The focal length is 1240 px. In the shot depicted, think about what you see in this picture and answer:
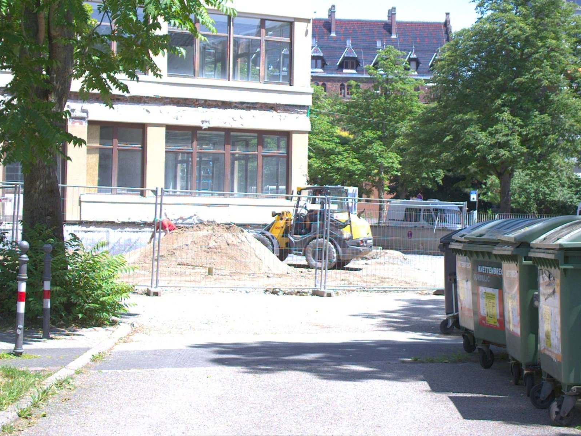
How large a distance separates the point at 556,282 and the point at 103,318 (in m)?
7.37

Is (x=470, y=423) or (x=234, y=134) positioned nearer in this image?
(x=470, y=423)

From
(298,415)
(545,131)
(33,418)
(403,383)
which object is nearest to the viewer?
(33,418)

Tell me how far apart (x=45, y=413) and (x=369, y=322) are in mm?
10099

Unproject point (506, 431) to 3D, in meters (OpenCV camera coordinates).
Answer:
(1.49, 1.46, 8.61)

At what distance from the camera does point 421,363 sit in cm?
1283

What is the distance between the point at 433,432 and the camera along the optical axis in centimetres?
834

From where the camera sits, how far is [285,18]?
46114mm

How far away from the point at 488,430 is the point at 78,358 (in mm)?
4783

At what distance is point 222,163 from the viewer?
45.4 m

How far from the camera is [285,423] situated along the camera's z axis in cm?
864

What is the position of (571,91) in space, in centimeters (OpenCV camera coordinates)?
(1219, -545, 5427)

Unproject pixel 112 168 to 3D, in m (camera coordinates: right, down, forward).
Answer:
(-7.02, -1.93, 48.81)

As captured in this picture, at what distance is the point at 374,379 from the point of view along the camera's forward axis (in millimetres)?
11332

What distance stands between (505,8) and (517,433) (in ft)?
159

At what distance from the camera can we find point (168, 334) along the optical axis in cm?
1519

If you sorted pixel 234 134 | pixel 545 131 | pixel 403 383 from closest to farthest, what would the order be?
pixel 403 383, pixel 234 134, pixel 545 131

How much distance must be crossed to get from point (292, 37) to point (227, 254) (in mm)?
14533

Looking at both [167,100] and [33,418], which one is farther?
[167,100]

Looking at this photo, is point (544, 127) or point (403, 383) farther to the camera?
point (544, 127)

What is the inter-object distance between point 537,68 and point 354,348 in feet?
141

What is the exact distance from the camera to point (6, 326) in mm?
14374

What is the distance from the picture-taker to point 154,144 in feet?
144
